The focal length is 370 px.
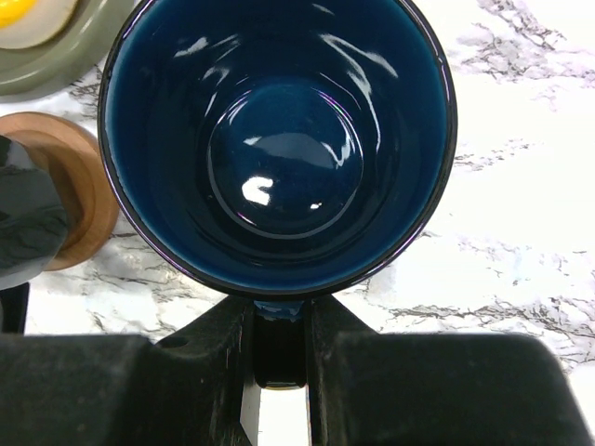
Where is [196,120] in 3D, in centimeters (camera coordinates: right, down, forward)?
(-3.6, -3.7, 12.7)

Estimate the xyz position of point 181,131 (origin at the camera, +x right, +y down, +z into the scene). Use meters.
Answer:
(-0.040, -0.031, 0.122)

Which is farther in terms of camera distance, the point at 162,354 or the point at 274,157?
the point at 274,157

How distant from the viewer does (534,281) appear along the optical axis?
0.221 meters

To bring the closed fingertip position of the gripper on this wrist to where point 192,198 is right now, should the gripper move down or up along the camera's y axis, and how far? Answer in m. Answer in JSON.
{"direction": "up", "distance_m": 0.029}

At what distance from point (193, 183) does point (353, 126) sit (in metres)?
0.062

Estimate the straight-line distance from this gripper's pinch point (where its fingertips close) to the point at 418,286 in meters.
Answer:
0.108

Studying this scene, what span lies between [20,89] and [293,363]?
0.674 feet

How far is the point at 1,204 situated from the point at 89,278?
0.297ft

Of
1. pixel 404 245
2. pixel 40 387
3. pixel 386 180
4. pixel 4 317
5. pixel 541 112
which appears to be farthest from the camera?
pixel 541 112

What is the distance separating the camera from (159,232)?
93 mm

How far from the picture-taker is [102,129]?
89 mm

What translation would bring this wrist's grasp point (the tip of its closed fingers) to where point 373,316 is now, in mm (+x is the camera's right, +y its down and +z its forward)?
(51, 37, 75)

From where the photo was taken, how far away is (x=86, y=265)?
0.714 ft

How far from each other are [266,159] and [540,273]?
188 mm

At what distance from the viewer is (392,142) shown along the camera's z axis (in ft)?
0.389

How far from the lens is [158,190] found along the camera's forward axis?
0.108 m

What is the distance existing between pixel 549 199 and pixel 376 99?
157 mm

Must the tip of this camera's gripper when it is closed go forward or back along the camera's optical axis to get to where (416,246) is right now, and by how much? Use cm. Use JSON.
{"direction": "forward", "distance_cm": 6.9}

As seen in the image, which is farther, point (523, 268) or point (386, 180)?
point (523, 268)

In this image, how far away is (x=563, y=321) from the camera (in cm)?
22.6

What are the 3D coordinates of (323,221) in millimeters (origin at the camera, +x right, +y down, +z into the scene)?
(9, -1, 142)

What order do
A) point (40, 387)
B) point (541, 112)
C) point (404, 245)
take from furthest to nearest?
point (541, 112) > point (404, 245) > point (40, 387)

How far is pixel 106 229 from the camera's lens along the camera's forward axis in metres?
0.208

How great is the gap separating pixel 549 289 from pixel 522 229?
0.043m

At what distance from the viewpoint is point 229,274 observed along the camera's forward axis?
0.096 meters
